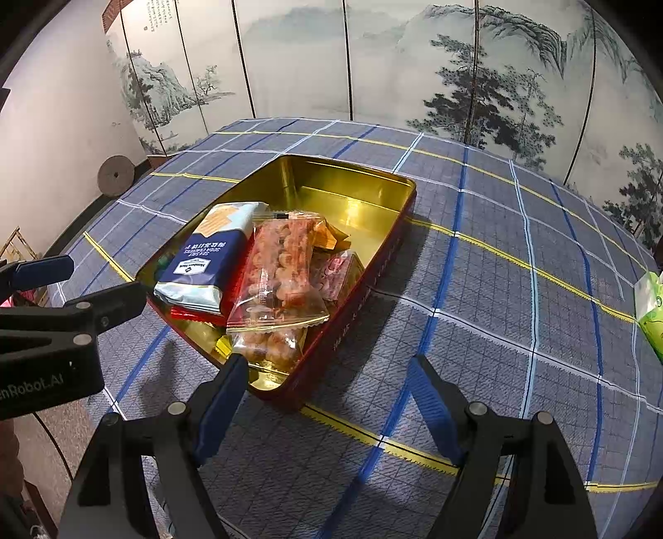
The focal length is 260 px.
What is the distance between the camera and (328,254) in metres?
0.199

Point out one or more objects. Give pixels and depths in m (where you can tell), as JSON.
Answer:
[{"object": "blue soda cracker pack", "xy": [211, 257], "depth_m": 0.169}, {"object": "painted folding screen", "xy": [373, 62]}, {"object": "green packet", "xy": [651, 307]}]

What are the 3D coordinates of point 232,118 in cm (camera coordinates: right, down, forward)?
(-51.9, -92.5, 110.7)

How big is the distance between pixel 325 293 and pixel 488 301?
14.9 cm

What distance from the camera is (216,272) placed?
159 mm

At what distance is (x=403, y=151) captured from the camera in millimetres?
389

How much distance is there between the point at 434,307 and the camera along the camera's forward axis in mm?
197

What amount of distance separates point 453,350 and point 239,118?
1.434m

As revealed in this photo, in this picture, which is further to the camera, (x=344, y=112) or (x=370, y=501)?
(x=344, y=112)

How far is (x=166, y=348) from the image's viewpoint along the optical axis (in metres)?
0.191

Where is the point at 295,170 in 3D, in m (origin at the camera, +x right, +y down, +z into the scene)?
(-0.040, -0.149, 0.302)

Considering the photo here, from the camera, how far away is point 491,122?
0.630m

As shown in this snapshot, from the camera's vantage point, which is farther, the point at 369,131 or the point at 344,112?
the point at 344,112

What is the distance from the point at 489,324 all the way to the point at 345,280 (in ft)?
0.424

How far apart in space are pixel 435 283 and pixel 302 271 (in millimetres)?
127

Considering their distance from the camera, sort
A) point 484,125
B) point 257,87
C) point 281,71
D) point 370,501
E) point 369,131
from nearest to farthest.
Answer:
point 370,501 → point 369,131 → point 484,125 → point 281,71 → point 257,87

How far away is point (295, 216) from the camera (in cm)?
19.4

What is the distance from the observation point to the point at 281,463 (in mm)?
133
